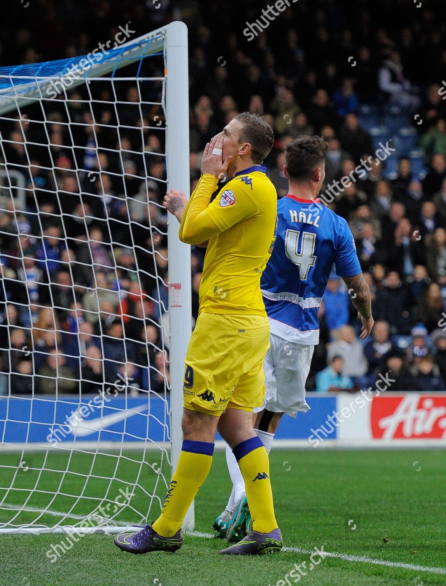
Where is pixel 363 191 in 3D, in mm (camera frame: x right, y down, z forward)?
(2406, -1741, 13945)

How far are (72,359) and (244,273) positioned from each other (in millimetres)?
7128

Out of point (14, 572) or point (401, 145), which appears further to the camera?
point (401, 145)

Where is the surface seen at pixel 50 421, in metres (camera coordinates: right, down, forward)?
(-2.08, 1.55, 9.84)

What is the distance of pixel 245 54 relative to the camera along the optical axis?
14977 millimetres

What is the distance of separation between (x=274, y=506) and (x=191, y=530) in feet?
4.69

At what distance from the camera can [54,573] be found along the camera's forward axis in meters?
3.49

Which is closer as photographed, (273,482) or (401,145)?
(273,482)

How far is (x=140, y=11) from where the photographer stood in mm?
14461

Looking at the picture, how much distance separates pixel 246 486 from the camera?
3.90m

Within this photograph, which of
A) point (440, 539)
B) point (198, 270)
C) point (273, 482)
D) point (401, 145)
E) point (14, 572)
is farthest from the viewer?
point (401, 145)

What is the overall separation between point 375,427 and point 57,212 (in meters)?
5.45

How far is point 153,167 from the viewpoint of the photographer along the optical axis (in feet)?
38.7

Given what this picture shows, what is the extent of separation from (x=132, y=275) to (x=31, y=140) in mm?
2898

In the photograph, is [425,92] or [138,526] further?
[425,92]

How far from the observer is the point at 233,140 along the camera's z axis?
396 cm

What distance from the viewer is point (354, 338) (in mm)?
12234

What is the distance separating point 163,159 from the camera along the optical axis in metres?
12.8

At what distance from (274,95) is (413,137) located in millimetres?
3101

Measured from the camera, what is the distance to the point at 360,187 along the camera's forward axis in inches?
551

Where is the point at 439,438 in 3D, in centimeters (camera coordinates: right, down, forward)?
(307, 206, 1155)

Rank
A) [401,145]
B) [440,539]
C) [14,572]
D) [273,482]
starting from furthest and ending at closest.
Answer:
[401,145] → [273,482] → [440,539] → [14,572]

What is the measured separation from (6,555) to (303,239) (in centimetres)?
227
